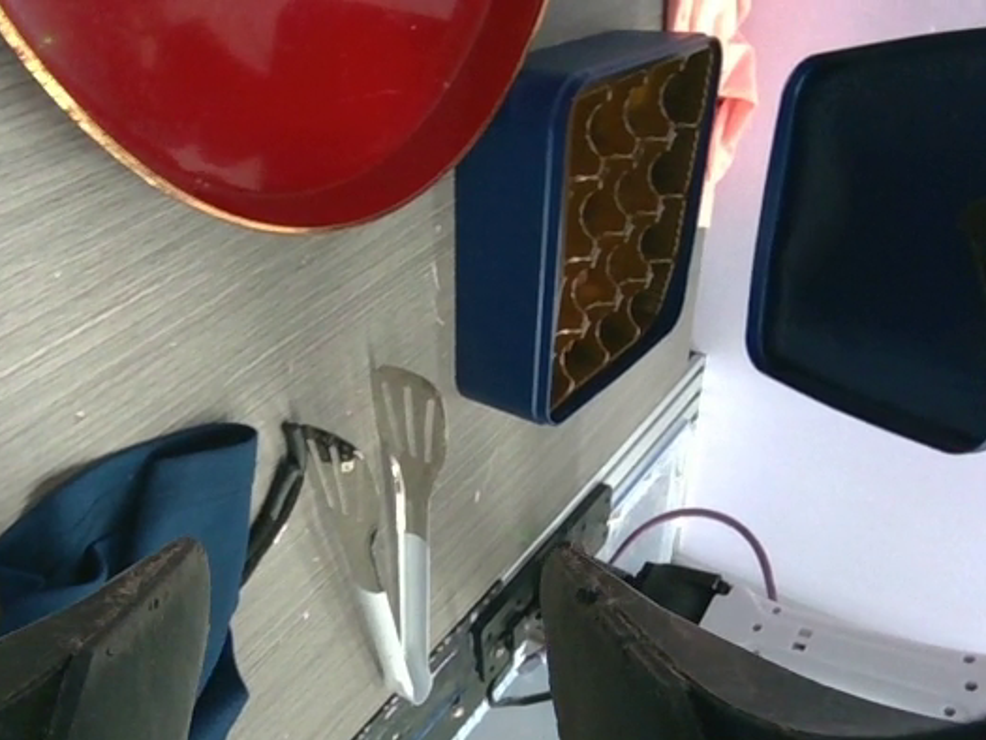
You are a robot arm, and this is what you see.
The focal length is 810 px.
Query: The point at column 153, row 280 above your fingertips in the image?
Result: yes
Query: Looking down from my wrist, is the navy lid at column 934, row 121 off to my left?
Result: no
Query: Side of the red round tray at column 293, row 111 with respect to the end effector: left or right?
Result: left
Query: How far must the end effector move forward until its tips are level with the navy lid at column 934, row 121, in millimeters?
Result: 287 millimeters
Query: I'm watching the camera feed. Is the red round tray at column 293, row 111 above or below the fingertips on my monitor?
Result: above
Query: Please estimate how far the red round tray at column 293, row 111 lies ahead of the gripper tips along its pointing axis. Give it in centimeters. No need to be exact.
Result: 22 centimeters
